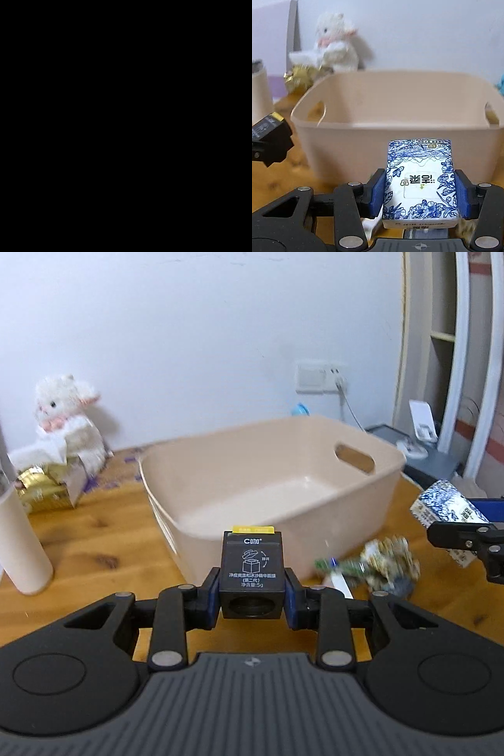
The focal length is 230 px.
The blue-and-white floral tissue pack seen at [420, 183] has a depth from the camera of 12.5 cm.
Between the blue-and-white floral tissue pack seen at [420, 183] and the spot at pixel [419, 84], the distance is 32.8 cm.
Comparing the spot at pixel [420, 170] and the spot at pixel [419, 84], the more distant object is the spot at pixel [419, 84].
